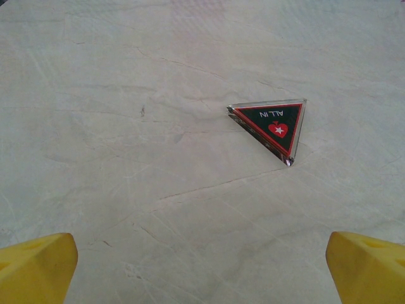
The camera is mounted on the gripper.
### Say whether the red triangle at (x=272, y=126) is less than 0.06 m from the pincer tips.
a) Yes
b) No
b

